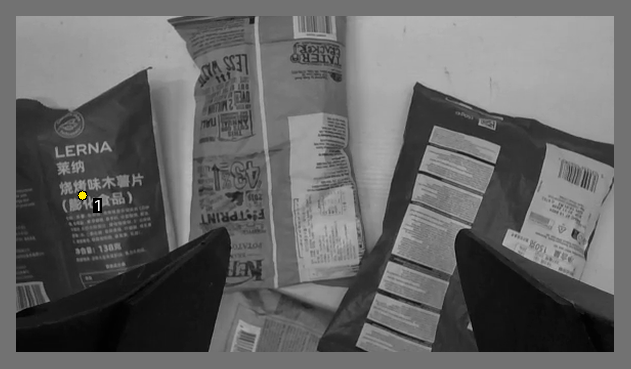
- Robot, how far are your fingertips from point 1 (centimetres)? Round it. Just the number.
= 32
